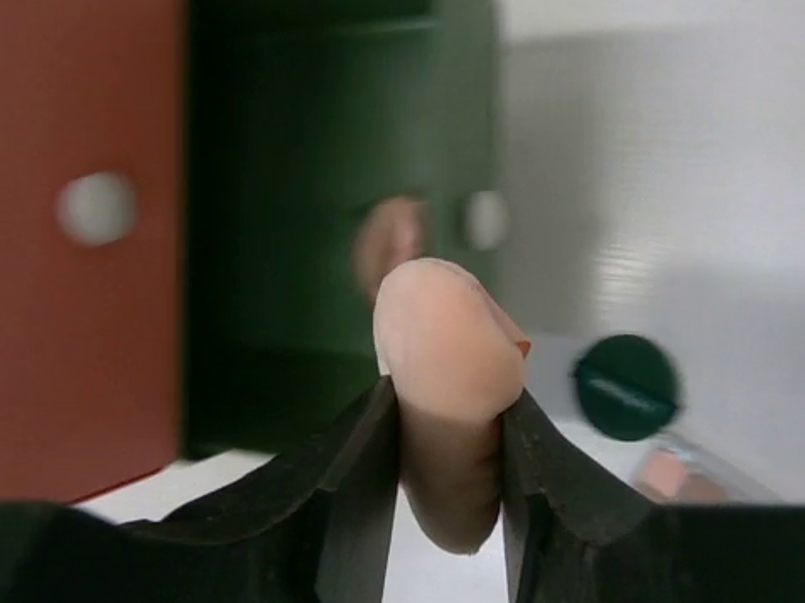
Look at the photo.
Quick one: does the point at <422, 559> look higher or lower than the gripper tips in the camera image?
Lower.

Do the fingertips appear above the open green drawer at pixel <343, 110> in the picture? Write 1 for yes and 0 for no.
0.

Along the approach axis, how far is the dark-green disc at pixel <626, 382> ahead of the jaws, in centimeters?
Approximately 9.9 centimeters.

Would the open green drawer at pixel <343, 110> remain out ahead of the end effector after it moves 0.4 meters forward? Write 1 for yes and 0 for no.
0

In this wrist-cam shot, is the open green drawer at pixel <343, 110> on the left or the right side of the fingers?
Left.

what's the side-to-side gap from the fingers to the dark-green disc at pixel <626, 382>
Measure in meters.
Right 0.079 meters.

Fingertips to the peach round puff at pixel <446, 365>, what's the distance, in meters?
Approximately 0.019 meters.

